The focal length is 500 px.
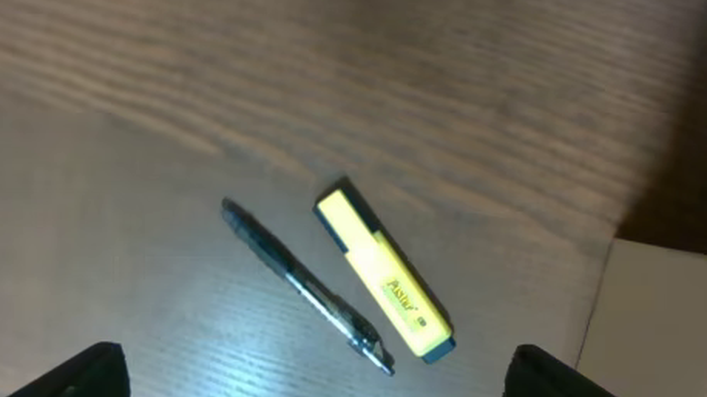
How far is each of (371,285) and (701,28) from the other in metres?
0.246

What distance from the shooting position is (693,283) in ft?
0.778

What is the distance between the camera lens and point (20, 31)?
29.3 centimetres

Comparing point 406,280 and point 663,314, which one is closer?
point 663,314

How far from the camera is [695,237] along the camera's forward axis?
314mm

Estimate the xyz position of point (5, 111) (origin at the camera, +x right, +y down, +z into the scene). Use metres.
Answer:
(-0.219, -0.054, 0.295)

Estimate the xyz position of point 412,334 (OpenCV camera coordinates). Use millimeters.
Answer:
(34, 79, 297)

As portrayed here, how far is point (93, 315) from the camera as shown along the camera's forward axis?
30.4cm

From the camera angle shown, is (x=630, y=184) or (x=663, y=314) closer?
(x=663, y=314)

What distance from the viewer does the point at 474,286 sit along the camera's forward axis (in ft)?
1.020

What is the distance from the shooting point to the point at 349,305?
0.309 metres

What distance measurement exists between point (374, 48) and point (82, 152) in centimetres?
19.1

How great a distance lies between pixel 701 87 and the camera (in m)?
0.310

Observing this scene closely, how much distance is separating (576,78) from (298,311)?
0.218 meters

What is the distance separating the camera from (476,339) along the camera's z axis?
1.026ft

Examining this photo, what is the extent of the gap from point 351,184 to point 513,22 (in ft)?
0.446

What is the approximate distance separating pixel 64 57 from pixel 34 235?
113 millimetres

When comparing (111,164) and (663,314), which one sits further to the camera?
(111,164)

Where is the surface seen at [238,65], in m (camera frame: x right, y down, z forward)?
(-0.070, -0.081, 0.299)

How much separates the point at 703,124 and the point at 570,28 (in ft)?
0.318

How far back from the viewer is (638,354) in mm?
263
